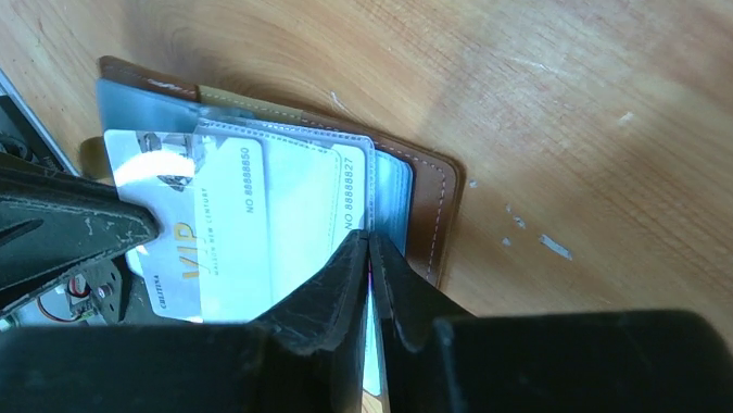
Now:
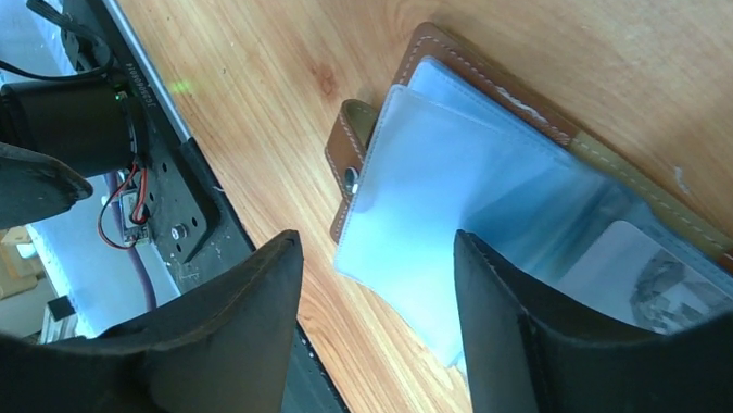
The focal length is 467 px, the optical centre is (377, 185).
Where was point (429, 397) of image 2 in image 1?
hidden
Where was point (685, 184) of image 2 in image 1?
[341, 103]
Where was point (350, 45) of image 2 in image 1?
hidden
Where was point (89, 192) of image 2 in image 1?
moved
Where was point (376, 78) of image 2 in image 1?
hidden
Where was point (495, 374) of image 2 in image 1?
on the gripper
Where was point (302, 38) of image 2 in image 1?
hidden
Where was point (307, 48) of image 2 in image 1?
hidden
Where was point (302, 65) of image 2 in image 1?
hidden
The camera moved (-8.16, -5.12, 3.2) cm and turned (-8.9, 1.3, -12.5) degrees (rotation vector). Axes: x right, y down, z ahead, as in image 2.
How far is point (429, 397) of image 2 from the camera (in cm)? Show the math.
In image 1: hidden, so can't triangulate
Depth ≈ 19.9 cm
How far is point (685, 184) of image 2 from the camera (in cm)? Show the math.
In image 1: (341, 103)
Lens distortion: small
With the camera's turn undone = (341, 103) rotated by (8.9, -1.3, 12.5) degrees = (356, 18)
Parallax in x = 356 - 685 = -329 px
Pixels from centre = 356 - 377 = -21 px
Depth = (focal length × move right - pixels from centre × move ahead) / parallax = (467 × (-8.16) - (-21) × 3.2) / (-329) = (-3810.72 - (-67.2)) / (-329) = -3743.52 / (-329) = 11.4 cm
